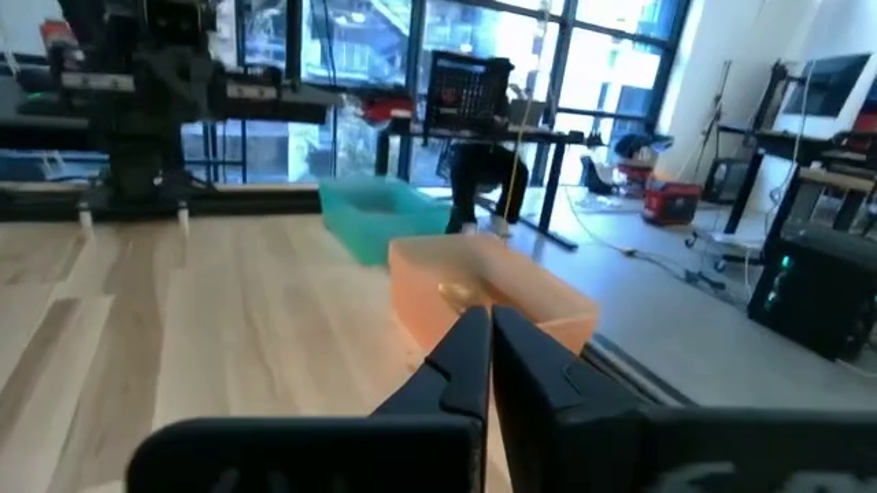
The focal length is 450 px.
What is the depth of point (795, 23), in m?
3.869
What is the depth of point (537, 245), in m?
3.243
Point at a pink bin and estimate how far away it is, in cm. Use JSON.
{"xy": [446, 260], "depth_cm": 48.3}
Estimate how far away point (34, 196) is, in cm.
56.4
